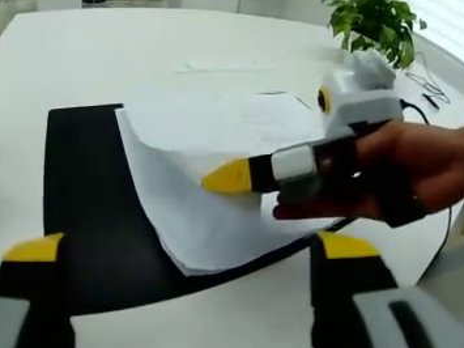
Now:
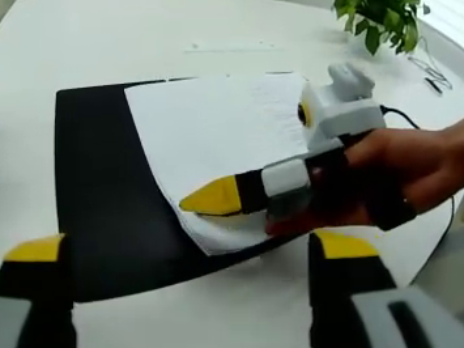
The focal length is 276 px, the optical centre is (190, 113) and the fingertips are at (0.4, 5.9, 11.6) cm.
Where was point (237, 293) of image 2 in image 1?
[235, 307]
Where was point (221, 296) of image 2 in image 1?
[221, 309]
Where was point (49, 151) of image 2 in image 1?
[39, 169]
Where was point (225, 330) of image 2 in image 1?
[224, 342]
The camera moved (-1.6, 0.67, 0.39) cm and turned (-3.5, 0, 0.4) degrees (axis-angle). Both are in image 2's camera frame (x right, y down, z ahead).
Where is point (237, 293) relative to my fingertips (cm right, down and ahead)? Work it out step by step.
Same point in image 1: (235, 307)
Lens distortion: too large to triangulate
Depth by eye ≈ 20.5 cm
Right of the camera ≈ 4.2 cm
Down from the camera ≈ 16.1 cm
Offset = (right, down, depth) − fingertips = (4.2, 16.1, 20.5) − (0.4, 5.9, 11.6) = (3.8, 10.2, 8.9) cm
Would closing now pinch that exact spot? no
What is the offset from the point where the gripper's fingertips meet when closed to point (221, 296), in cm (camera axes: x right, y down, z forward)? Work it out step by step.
Same point in image 1: (221, 309)
Lens distortion: too large to triangulate
Depth by eye ≈ 20.2 cm
Right of the camera ≈ 2.8 cm
Down from the camera ≈ 16.0 cm
Offset = (right, down, depth) − fingertips = (2.8, 16.0, 20.2) − (0.4, 5.9, 11.6) = (2.4, 10.1, 8.6) cm
Would closing now pinch that exact spot? no
